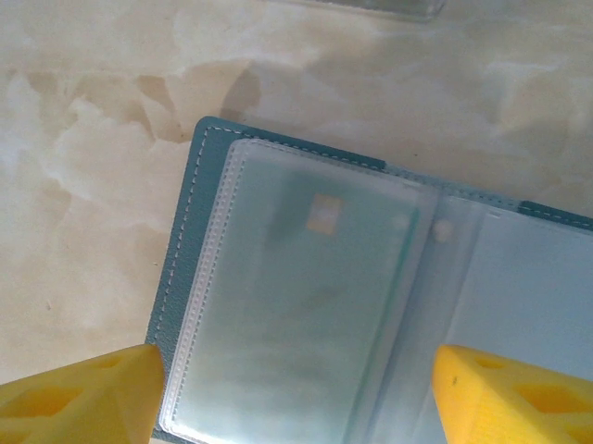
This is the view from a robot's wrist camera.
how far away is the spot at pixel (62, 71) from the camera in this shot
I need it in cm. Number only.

11.7

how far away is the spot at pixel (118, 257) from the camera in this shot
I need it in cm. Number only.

11.9

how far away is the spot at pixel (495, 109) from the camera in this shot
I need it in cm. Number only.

11.3

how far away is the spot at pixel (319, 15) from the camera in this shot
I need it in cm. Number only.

11.4

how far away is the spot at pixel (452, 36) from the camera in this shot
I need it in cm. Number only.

11.2

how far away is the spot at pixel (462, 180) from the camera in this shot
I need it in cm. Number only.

11.4

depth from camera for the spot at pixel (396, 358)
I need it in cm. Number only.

10.8

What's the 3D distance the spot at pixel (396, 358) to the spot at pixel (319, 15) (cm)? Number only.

10.8

